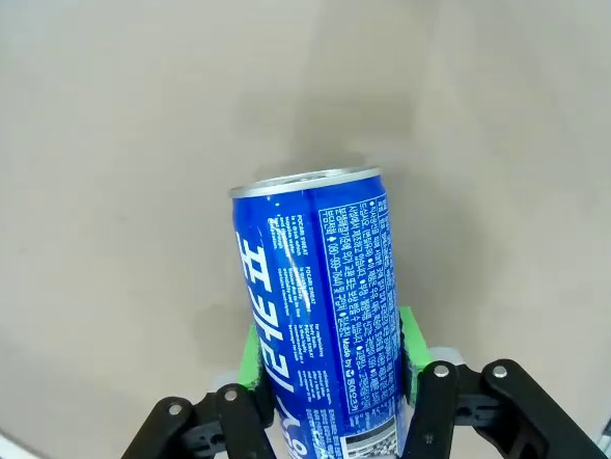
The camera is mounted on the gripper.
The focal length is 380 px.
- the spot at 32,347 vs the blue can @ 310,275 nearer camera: The blue can @ 310,275.
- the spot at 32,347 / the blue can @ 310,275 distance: 22.0 centimeters.
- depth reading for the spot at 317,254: 9.8 centimeters.
